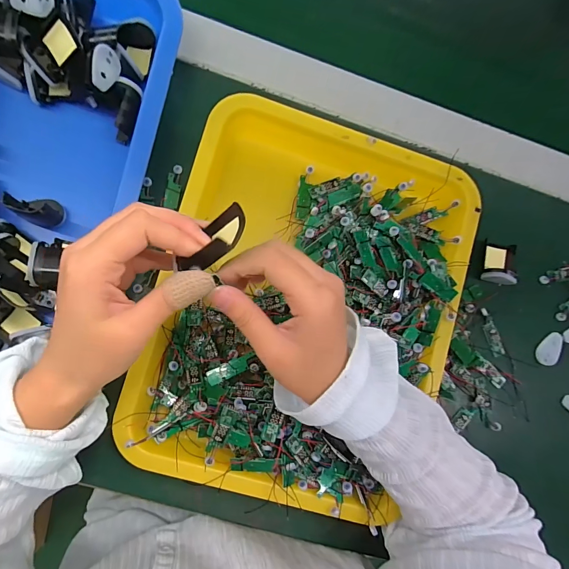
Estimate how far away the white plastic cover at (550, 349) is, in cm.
35.9
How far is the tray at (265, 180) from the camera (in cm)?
30.8
